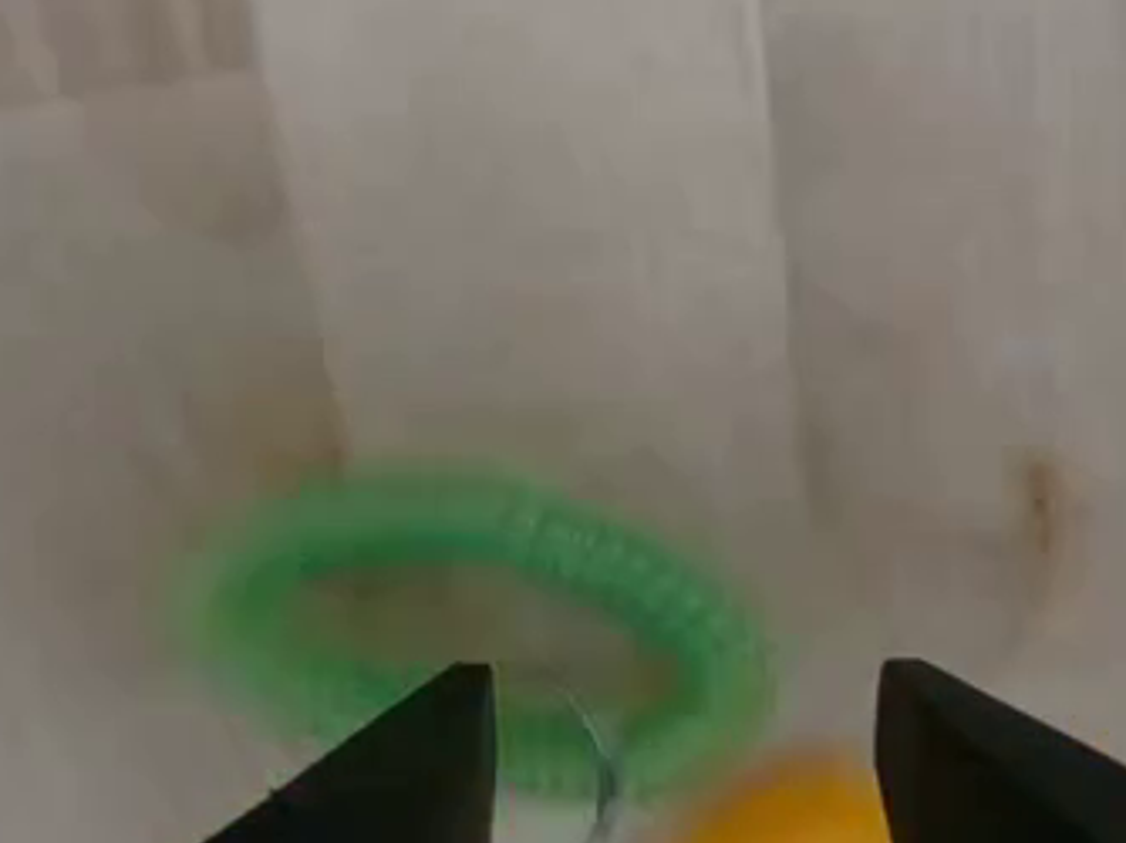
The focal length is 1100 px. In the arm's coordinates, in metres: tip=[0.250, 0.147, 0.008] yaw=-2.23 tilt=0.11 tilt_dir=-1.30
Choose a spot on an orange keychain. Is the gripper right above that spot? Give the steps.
Orange keychain: pixel (790, 834)
Where the gripper would land: (669, 674)
Offset right in the image ≈ 0.014 m
Offset up in the image ≈ -0.020 m
Image right, in the arm's axes = (cos(yaw), sin(yaw)) = (cos(-2.23), sin(-2.23)) = (-0.612, -0.790)
Image up, in the arm's axes = (-sin(yaw), cos(yaw)) = (0.790, -0.612)
Move = offset right × image right + offset up × image up = 0.014 × (-0.612, -0.790) + (-0.020) × (0.790, -0.612) = (-0.024, 0.001) m
Goal = tip + move = (0.250, 0.147) + (-0.024, 0.001) = (0.226, 0.148) m
Distance to move = √((-0.024)² + 0.001²) = 0.024 m
Lined up (within 0.02 m)? 0.024 ≥ 0.02, so no
